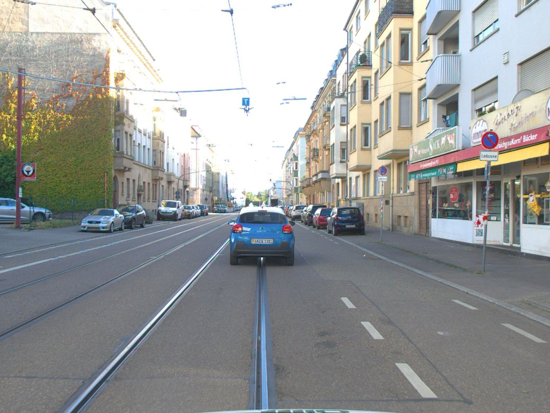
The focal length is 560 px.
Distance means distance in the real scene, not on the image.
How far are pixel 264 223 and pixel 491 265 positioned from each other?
6.13 meters

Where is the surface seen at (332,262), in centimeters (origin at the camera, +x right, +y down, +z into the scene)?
(169, 156, 1635)

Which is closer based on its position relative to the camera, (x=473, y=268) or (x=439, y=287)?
(x=439, y=287)

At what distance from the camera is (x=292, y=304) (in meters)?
9.00

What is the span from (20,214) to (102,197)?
15.2m

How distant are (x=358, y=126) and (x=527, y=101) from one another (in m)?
25.4

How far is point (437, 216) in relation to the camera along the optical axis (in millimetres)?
24238

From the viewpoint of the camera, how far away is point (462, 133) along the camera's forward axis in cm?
2146

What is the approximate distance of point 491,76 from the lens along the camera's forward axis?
18.8 m

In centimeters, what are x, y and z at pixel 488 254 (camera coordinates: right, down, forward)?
(689, 146, 1791)

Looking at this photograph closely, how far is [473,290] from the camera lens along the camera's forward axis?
35.0ft

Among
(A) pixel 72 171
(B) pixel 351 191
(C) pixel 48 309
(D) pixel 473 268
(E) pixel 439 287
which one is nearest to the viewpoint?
(C) pixel 48 309

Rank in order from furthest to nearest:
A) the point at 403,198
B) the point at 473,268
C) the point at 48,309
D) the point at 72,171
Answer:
1. the point at 72,171
2. the point at 403,198
3. the point at 473,268
4. the point at 48,309

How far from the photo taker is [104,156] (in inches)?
1774

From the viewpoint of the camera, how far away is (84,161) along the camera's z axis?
4498 centimetres

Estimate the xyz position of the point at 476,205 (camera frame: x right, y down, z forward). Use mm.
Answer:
(7309, -15, 20110)

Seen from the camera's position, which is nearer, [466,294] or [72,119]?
[466,294]

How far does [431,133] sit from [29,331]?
2181cm

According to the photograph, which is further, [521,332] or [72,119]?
[72,119]

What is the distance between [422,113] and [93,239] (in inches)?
692

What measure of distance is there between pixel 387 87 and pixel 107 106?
25.1m

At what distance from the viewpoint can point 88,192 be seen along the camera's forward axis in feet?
148

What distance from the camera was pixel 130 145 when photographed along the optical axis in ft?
162
